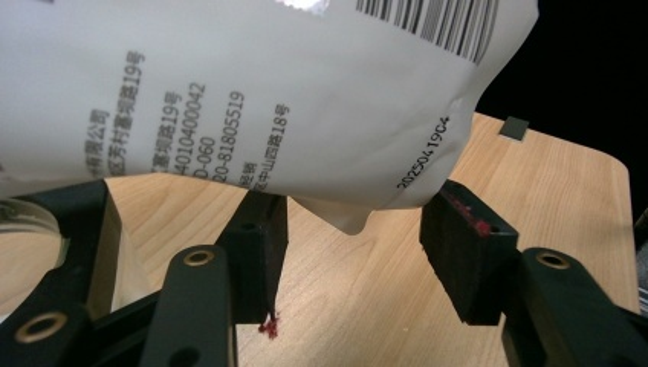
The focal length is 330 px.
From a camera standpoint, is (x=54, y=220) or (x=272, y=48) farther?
(x=54, y=220)

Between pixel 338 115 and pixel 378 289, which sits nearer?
pixel 338 115

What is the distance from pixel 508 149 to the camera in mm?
293

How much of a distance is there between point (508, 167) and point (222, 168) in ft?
0.88

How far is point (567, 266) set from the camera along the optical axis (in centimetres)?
6.6

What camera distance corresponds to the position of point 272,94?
56mm

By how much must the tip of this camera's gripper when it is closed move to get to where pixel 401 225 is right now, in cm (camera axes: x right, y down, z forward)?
(3.8, 1.9, 9.4)

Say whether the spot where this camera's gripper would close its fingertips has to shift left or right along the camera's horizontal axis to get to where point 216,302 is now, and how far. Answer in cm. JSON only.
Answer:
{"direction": "left", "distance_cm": 2.7}

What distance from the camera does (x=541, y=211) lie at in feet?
0.75

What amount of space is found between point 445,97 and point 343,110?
21 millimetres

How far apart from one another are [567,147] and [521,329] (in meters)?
0.30

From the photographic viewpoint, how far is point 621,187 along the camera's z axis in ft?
0.85

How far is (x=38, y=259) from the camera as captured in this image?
0.555 ft

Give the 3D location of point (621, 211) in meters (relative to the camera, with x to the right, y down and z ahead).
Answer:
(0.212, 0.020, 0.235)

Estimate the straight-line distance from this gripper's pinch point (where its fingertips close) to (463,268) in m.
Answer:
0.04

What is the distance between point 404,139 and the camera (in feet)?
0.22

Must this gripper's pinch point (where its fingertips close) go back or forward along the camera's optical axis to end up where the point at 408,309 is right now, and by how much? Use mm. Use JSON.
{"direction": "forward", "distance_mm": 48}

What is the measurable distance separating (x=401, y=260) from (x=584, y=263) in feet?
0.36

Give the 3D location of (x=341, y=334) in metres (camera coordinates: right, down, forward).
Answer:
(0.008, 0.068, 0.149)

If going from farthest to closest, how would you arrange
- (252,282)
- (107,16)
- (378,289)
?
(378,289) > (252,282) > (107,16)

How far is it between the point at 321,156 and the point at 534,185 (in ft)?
0.81

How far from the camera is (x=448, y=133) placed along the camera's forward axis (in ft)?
0.23

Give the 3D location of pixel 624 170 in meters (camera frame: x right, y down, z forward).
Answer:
(0.253, -0.011, 0.278)

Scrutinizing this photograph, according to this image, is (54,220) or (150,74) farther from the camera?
(54,220)

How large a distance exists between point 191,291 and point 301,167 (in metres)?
0.03

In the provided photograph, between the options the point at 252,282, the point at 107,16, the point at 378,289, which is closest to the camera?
the point at 107,16

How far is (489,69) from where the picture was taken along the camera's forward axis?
67mm
